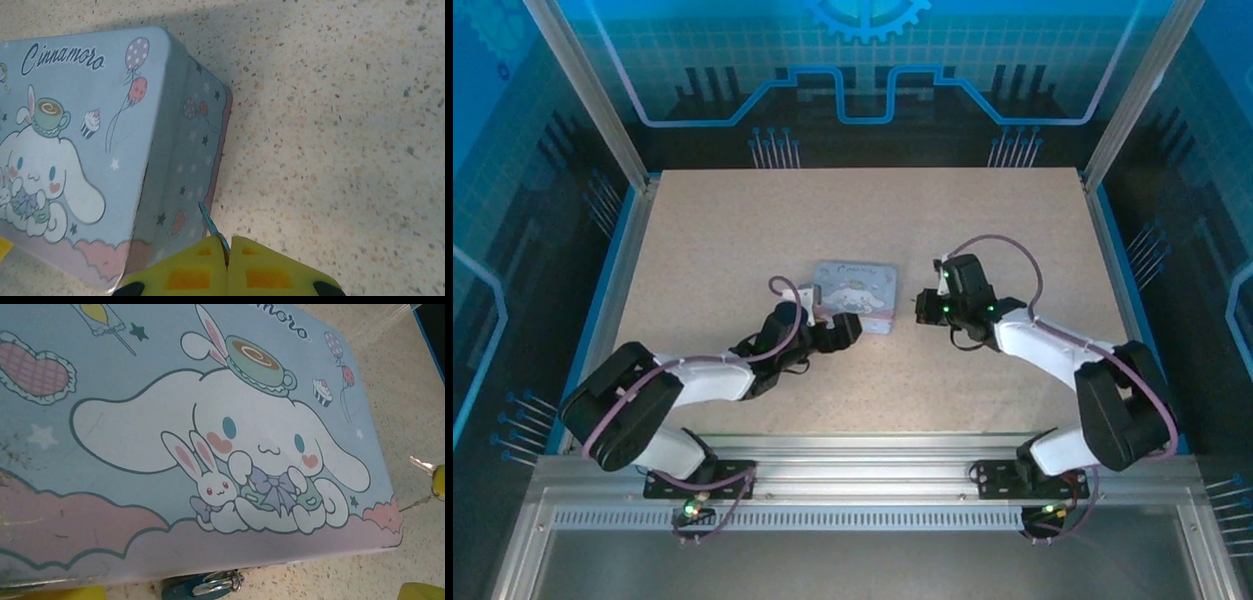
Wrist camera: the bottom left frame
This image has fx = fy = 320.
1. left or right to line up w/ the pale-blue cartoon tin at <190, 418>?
left
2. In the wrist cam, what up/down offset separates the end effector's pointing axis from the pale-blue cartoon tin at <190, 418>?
4.5cm up
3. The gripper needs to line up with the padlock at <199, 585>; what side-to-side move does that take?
2.3cm to the left
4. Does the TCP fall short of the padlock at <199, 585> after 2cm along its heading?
yep
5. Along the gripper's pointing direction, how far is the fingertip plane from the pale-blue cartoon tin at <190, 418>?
2.9cm
